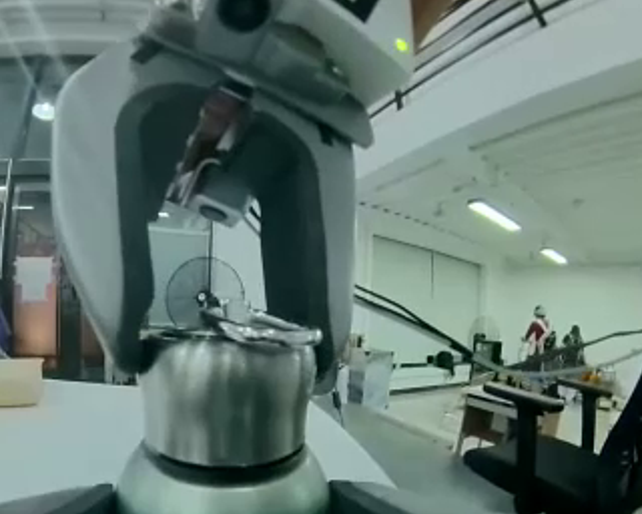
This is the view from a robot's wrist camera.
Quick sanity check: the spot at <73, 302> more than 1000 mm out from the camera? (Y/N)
Y
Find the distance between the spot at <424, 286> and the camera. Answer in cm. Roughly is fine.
Depth: 530 cm.
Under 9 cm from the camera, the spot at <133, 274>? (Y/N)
Y
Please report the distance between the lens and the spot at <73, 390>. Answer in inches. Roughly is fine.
About 13 in from the camera.
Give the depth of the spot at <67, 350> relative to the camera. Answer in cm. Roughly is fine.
That's 235 cm.
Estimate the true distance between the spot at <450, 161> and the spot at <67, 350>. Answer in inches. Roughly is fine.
About 189 in, straight-line.
